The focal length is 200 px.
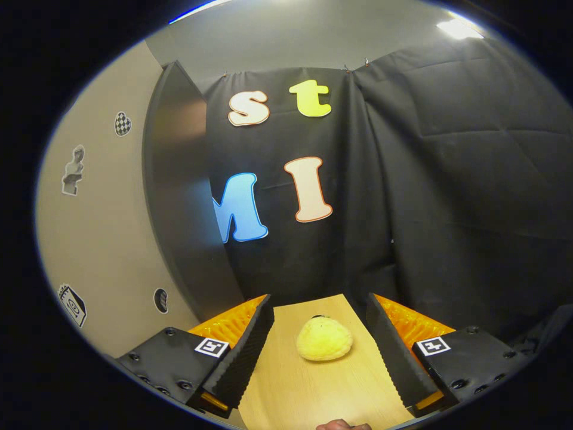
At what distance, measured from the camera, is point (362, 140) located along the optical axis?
72.9cm

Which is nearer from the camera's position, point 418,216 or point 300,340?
point 300,340

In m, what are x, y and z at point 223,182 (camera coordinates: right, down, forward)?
(-0.252, -0.144, 0.718)

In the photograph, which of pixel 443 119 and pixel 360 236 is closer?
pixel 443 119

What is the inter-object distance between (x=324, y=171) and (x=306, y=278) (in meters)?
0.521

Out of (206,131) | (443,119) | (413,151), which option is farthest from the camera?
(206,131)

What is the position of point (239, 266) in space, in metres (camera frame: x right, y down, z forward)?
(-0.196, 0.233, 0.736)

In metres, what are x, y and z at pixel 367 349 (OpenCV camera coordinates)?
(0.213, 0.447, 0.389)

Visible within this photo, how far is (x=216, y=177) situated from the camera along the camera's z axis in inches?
28.02

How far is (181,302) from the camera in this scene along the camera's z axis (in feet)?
0.894

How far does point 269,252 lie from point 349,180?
0.471m

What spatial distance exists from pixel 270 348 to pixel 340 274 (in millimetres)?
476

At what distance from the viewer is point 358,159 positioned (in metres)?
0.735

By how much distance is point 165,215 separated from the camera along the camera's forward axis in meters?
0.286

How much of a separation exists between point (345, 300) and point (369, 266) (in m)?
0.201

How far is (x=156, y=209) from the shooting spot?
0.258 metres

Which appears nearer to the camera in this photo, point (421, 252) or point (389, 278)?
point (421, 252)

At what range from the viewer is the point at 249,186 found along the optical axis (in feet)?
2.405

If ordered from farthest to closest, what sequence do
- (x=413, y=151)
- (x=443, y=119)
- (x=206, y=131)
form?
1. (x=206, y=131)
2. (x=413, y=151)
3. (x=443, y=119)

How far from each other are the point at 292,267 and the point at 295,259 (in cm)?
4.3

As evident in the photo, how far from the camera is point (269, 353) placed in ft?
1.567

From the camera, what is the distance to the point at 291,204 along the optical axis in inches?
30.11

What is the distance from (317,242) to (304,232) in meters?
0.076
